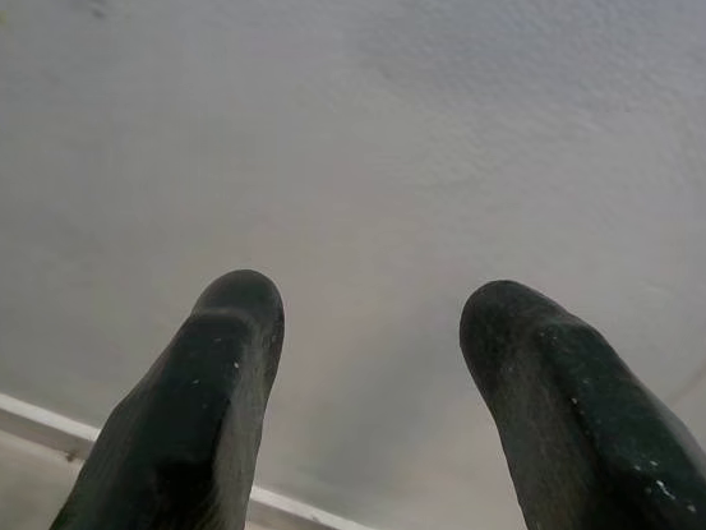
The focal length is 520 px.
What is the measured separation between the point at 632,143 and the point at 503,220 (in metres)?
0.08

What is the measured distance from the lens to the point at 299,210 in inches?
13.63

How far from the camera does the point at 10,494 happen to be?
0.79 metres

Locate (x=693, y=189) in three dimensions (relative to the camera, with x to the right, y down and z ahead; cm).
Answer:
(18.7, -4.1, 28.8)

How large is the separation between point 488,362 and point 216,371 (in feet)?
0.17

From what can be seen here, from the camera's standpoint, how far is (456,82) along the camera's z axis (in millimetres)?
274

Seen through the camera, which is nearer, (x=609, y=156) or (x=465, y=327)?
(x=465, y=327)

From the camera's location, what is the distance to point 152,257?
0.40 meters

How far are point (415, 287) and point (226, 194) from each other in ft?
0.48

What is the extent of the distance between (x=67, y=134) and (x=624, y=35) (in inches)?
13.12

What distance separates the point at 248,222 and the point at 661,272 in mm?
269

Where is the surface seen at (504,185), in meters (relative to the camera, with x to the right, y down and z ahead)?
(0.089, -0.047, 0.309)

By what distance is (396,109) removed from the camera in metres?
0.29

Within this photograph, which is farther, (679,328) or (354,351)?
(354,351)

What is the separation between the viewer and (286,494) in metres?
0.66

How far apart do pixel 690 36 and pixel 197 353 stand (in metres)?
0.27

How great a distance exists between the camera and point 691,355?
1.198 ft

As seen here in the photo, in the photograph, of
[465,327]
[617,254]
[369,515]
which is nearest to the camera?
[465,327]

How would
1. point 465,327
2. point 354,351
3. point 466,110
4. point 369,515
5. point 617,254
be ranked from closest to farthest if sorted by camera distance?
point 465,327
point 466,110
point 617,254
point 354,351
point 369,515

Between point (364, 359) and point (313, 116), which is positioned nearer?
point (313, 116)

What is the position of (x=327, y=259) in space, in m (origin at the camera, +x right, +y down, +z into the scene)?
(-0.018, -0.004, 0.371)

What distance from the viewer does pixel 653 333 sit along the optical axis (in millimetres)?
360

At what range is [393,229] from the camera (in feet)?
1.13
